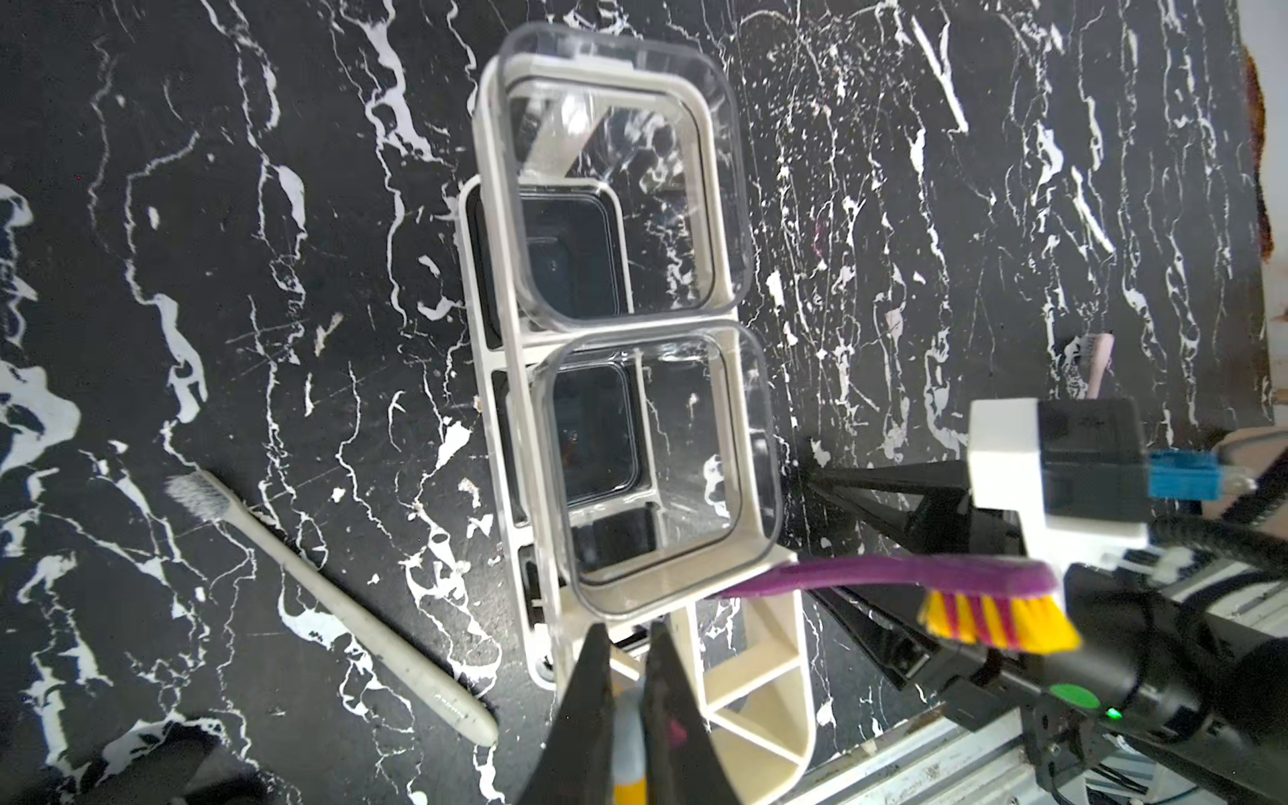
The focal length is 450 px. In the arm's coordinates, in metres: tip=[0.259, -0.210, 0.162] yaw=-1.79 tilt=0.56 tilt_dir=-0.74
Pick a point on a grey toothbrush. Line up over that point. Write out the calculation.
Grey toothbrush: pixel (333, 605)
Going straight down, the gripper lands at: (630, 648)
Offset right in the image ≈ -0.098 m
Offset up in the image ≈ -0.039 m, ignoring height (the point only appears above the landing spot because of the viewpoint)
Image right, in the arm's axes = (cos(yaw), sin(yaw)) = (cos(-1.79), sin(-1.79)) = (-0.217, -0.976)
Image up, in the arm's axes = (-sin(yaw), cos(yaw)) = (0.976, -0.217)
Move = offset right · image right + offset up · image up = -0.098 · (-0.217, -0.976) + (-0.039) · (0.976, -0.217) = (-0.017, 0.104) m
Target = tip + move = (0.259, -0.210) + (-0.017, 0.104) = (0.242, -0.106) m
Distance to move = √((-0.017)² + 0.104²) = 0.105 m
Lined up before moving (within 0.02 m)? 0.105 ≥ 0.02, so no
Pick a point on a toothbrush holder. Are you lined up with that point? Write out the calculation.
Toothbrush holder: pixel (779, 695)
Going straight down, the gripper lands at: (630, 648)
Offset right in the image ≈ 0.066 m
Offset up in the image ≈ -0.046 m
Image right, in the arm's axes = (cos(yaw), sin(yaw)) = (cos(-1.79), sin(-1.79)) = (-0.217, -0.976)
Image up, in the arm's axes = (-sin(yaw), cos(yaw)) = (0.976, -0.217)
Move = offset right · image right + offset up · image up = 0.066 · (-0.217, -0.976) + (-0.046) · (0.976, -0.217) = (-0.059, -0.054) m
Target = tip + move = (0.259, -0.210) + (-0.059, -0.054) = (0.200, -0.264) m
Distance to move = √((-0.059)² + (-0.054)²) = 0.080 m
Lined up (within 0.02 m)? 0.080 ≥ 0.02, so no
